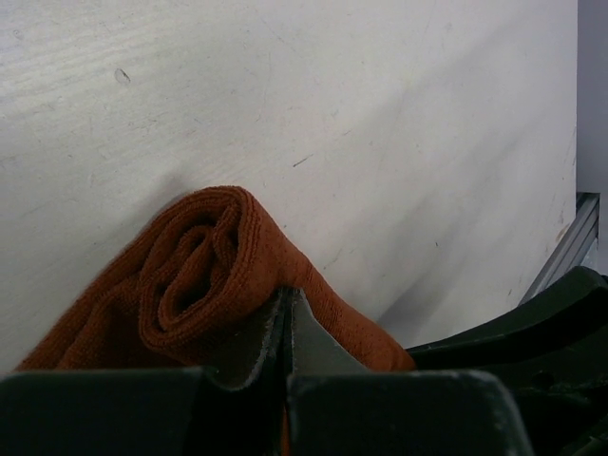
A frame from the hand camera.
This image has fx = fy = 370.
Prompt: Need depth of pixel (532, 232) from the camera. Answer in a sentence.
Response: It's roughly 15.4 inches from the lens.

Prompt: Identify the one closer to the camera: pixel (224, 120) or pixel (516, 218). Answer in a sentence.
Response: It looks like pixel (224, 120) is nearer.

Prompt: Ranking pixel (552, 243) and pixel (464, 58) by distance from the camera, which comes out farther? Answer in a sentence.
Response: It would be pixel (552, 243).

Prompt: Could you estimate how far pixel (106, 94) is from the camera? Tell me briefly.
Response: 4.7 inches or so.

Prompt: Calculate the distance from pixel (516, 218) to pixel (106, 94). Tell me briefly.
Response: Roughly 14.1 inches in a straight line.

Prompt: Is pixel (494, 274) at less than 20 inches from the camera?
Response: Yes.

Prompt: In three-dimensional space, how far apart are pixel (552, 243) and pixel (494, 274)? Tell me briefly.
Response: approx 6.2 inches

